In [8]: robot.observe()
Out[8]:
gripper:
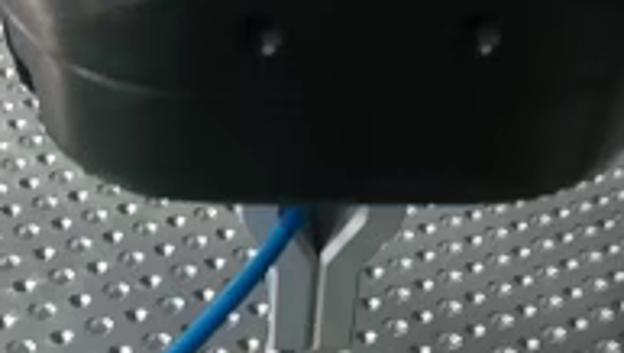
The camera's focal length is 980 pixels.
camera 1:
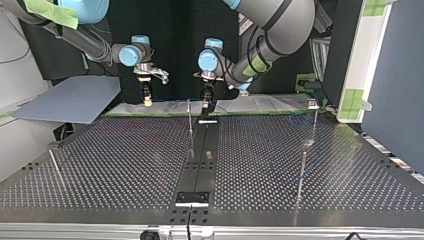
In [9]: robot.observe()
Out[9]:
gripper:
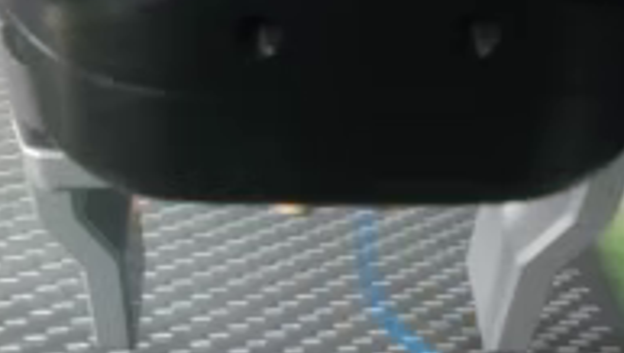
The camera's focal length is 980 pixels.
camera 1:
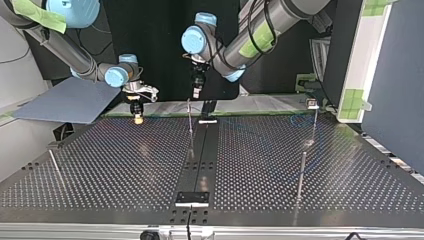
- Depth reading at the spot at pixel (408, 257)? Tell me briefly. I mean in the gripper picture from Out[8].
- That's 39.5 centimeters.
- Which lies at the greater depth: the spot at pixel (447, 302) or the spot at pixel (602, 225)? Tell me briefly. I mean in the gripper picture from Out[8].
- The spot at pixel (602, 225) is further.
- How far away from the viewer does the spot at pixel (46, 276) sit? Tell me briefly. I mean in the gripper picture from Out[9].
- Maybe 49.7 centimeters.
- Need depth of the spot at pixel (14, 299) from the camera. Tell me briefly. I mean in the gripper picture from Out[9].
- I'd say 47.3 centimeters.
